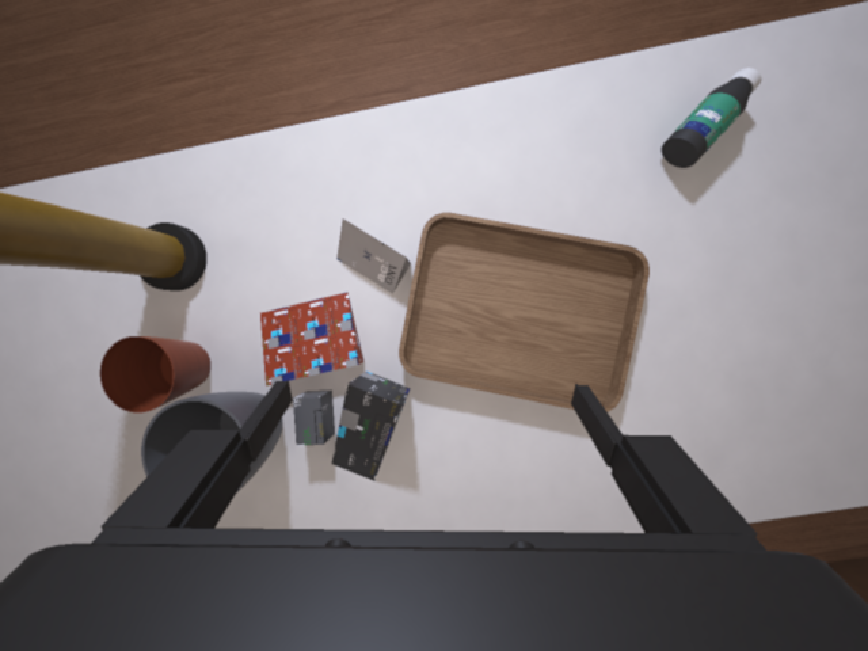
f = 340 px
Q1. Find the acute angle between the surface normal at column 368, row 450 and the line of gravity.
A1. 32 degrees

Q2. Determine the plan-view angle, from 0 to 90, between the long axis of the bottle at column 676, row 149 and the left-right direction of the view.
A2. 48 degrees

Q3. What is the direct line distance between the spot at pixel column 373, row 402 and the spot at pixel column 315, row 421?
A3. 97 mm

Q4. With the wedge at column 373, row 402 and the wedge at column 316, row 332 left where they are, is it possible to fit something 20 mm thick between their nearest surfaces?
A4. No

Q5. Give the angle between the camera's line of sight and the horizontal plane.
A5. 87 degrees

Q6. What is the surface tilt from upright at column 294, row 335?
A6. 74 degrees

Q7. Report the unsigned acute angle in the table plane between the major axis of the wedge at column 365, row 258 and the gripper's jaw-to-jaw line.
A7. 31 degrees

